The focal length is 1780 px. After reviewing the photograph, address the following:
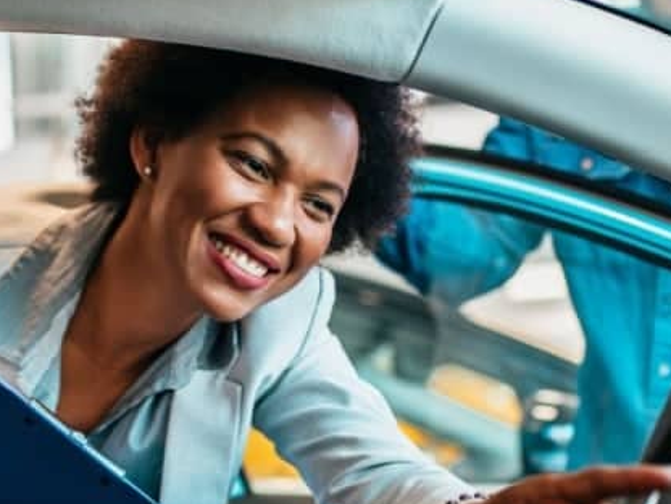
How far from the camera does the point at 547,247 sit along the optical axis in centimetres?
218

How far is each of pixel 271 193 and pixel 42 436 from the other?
32 centimetres

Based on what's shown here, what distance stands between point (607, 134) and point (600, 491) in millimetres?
458

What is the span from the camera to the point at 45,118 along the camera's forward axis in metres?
6.04

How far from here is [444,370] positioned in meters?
2.99

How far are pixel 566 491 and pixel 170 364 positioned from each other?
1.68ft

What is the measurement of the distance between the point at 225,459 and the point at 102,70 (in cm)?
42

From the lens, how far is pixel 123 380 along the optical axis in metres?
1.68

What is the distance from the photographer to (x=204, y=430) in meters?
1.63

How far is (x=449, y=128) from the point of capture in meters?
2.19

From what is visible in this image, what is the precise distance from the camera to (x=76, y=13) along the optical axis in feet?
4.72

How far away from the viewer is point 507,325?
295 cm

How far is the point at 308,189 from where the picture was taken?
1.60 meters

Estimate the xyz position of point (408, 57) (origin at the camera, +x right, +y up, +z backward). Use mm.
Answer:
(61, 162, -1506)

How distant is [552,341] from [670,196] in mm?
1155

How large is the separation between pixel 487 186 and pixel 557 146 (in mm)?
91

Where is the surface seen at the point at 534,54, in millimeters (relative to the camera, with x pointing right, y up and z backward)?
(165, 163, -1494)

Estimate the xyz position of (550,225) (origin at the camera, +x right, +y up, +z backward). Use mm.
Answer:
(224, 27, -1860)
